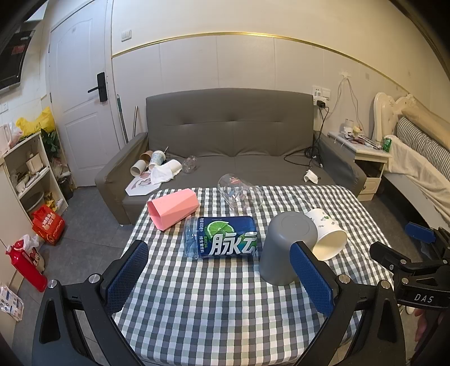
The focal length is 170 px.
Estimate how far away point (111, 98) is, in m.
1.03
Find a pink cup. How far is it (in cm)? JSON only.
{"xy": [168, 210], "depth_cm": 31.3}
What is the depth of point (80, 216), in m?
1.15
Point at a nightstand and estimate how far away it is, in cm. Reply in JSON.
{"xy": [363, 154], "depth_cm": 85.5}
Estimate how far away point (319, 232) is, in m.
0.24
